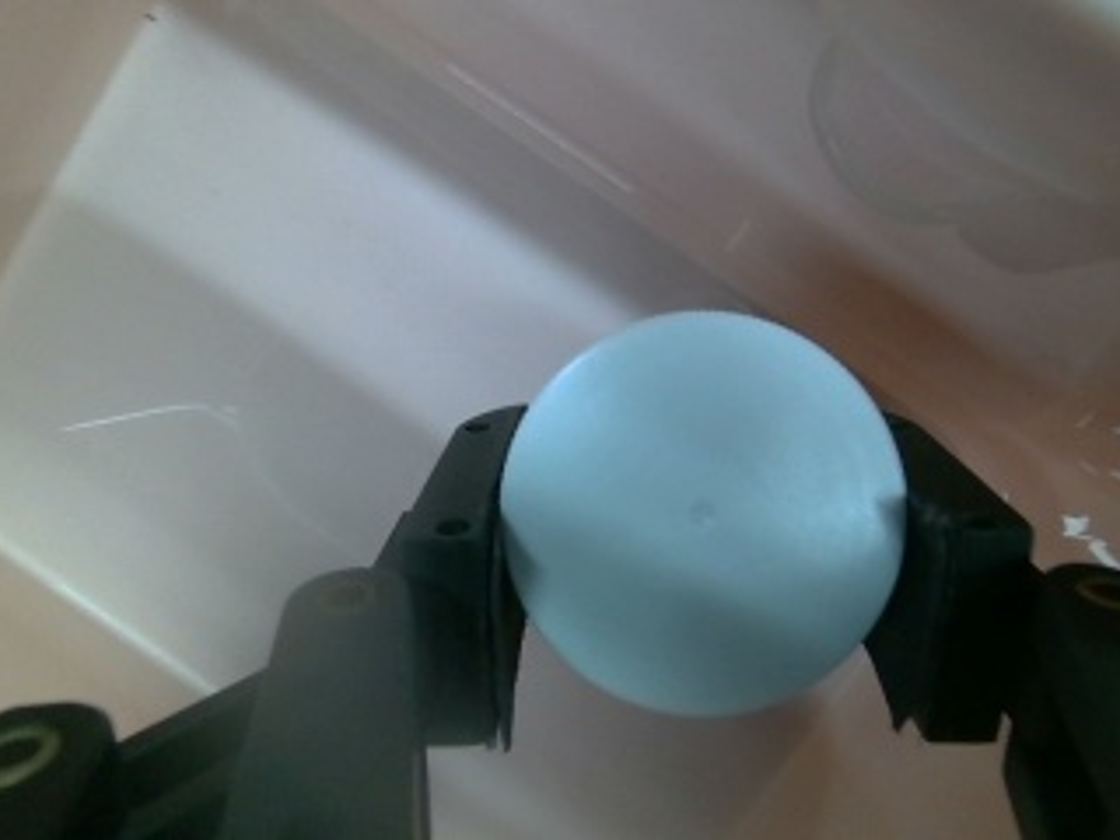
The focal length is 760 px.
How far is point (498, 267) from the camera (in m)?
0.157
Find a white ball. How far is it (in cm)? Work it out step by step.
Pixel: (701, 495)
Endpoints: (703, 313), (703, 712)
Size in pixels = 712 − 313 = 399 px
Real size ≈ 4.3 cm
Distance from the camera = focal length × real size / size in pixels = 760 × 4.3 / 399 = 8.2 cm
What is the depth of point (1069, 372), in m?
0.154
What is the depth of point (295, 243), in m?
0.158
